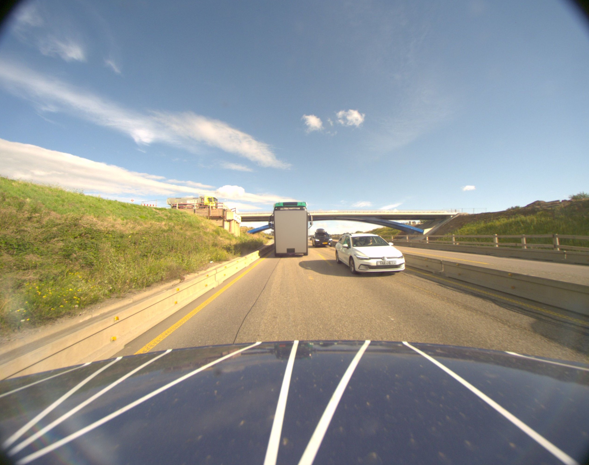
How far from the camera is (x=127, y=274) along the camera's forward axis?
5642 mm

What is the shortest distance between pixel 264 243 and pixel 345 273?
83.5ft

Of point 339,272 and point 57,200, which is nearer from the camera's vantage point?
point 339,272

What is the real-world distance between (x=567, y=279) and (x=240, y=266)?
11434 millimetres

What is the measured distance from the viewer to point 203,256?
11.2 metres

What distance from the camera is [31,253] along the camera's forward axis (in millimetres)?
7466

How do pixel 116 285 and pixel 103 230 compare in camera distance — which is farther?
pixel 103 230

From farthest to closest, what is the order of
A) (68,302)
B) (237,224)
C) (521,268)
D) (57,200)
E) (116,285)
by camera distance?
1. (237,224)
2. (57,200)
3. (521,268)
4. (116,285)
5. (68,302)

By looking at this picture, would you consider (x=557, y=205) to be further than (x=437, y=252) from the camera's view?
Yes

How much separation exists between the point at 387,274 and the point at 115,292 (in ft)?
28.3

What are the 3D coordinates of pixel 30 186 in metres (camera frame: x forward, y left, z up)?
(15.20, 18.65, 3.26)

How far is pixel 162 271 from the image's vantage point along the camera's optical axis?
684 centimetres

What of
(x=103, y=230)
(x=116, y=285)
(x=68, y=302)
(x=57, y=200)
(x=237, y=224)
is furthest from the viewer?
(x=237, y=224)

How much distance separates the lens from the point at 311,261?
12560mm

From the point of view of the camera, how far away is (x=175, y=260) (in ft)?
30.6

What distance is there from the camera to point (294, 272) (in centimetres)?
909

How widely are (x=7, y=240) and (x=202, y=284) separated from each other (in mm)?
7496

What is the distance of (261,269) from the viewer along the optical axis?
1007 cm

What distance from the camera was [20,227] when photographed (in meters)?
8.69

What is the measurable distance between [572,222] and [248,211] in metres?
65.8

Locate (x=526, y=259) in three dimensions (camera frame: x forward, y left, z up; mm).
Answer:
(10621, -11844, -1372)

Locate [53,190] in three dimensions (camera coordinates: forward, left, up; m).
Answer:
(16.75, 18.79, 3.29)

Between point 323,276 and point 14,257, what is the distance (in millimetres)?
10637
